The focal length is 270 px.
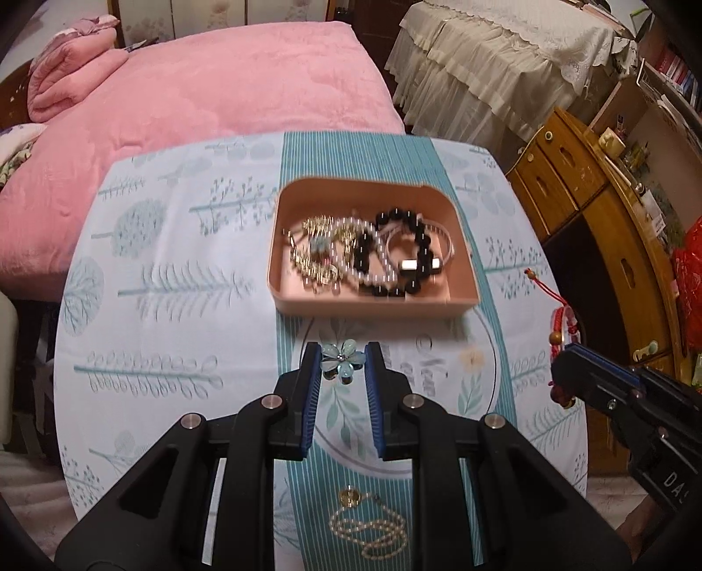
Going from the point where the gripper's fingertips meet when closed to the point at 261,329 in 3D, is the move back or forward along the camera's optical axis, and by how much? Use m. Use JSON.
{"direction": "forward", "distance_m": 0.096}

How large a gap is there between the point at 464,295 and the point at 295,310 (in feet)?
0.508

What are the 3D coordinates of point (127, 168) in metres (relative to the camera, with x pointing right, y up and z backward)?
(-0.334, 0.168, -0.292)

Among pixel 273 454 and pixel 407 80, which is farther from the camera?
pixel 407 80

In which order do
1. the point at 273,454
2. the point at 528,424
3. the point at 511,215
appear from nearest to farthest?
1. the point at 273,454
2. the point at 528,424
3. the point at 511,215

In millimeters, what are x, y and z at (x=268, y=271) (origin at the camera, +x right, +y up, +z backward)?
(-58, 4, -201)

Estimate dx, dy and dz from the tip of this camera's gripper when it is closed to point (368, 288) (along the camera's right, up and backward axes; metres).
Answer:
(0.022, 0.024, -0.117)

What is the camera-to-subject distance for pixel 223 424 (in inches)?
2.67

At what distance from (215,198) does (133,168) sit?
18.5 centimetres

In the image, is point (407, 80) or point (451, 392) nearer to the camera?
point (451, 392)

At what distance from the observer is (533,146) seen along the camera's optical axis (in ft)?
2.417

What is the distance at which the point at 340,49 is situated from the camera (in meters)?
0.849

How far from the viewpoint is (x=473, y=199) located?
339mm

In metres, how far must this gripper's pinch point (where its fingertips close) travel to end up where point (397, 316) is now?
0.121

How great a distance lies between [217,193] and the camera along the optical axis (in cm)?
28.6

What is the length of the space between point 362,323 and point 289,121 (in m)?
0.536

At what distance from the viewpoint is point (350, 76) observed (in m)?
0.706

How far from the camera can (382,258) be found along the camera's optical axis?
0.869 feet

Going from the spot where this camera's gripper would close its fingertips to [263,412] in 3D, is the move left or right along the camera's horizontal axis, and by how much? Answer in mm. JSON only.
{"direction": "left", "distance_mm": 25}

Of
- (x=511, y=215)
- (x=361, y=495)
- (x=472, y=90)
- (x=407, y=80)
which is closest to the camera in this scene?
(x=361, y=495)

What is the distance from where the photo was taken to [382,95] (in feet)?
2.194

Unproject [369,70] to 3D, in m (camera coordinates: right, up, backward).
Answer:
(0.090, 0.736, -0.756)

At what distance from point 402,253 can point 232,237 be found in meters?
0.178

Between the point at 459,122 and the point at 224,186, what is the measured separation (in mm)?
1176

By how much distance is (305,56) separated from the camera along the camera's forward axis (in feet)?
2.546

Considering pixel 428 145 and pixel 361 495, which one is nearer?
pixel 361 495

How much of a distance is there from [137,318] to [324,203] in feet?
0.757
